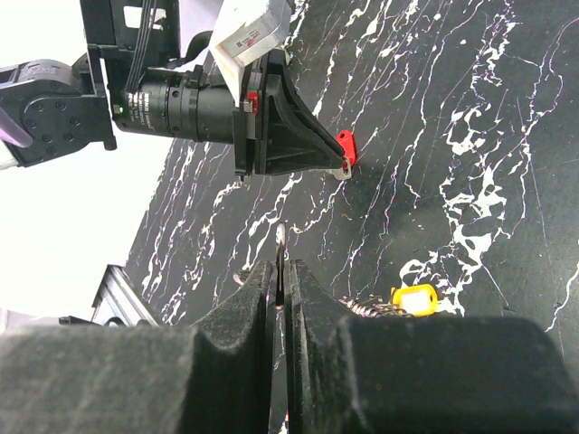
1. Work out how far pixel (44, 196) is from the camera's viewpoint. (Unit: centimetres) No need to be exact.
64 centimeters
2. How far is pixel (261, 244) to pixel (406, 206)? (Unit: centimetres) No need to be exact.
19 centimeters
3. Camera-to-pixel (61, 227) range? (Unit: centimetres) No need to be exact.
67 centimeters
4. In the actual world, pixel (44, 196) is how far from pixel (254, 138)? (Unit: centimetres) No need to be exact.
54 centimeters
